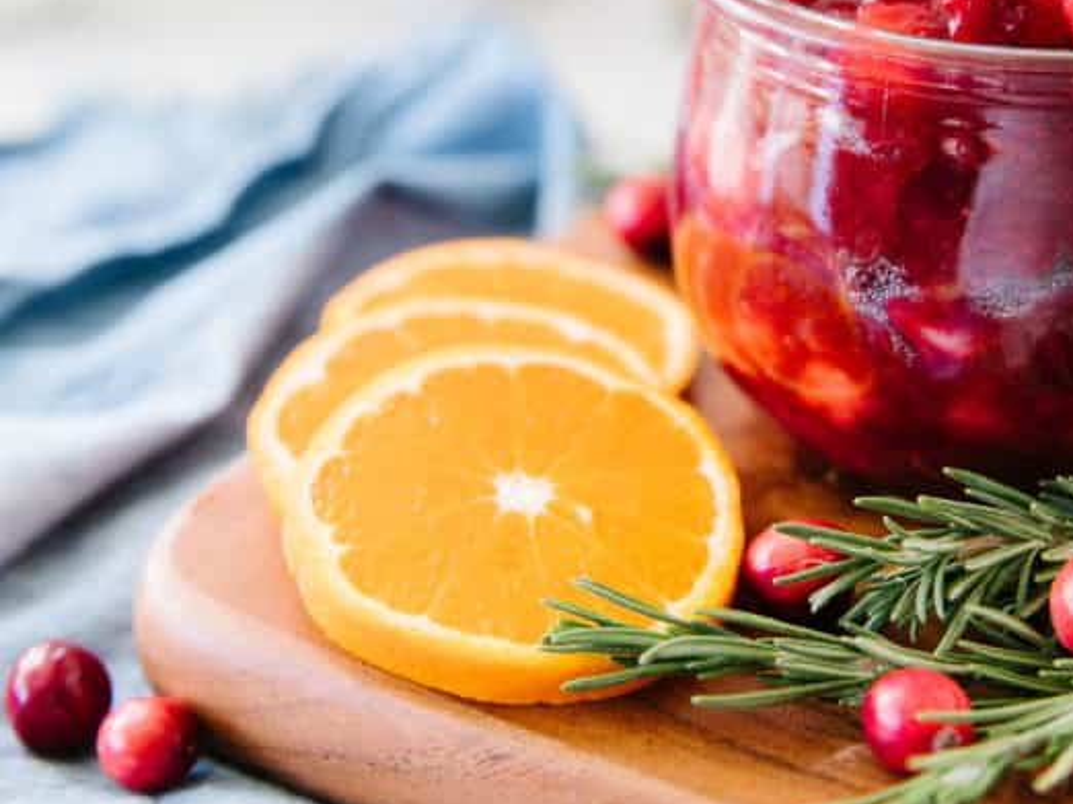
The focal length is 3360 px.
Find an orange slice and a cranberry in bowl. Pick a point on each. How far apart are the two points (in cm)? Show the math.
Orange slice: at (502, 515), depth ≈ 51.7 cm
Cranberry in bowl: at (1028, 134), depth ≈ 50.1 cm
Difference in the image plane ≈ 9.9 cm
Depth difference = 51.7 − 50.1 = 1.6 cm
Straight-line distance = √(difference in the image plane² + depth difference²) = √(9.9² + 1.6²) = 10.0 cm
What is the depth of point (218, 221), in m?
0.69
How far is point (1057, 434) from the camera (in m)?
0.52
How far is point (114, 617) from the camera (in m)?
0.56
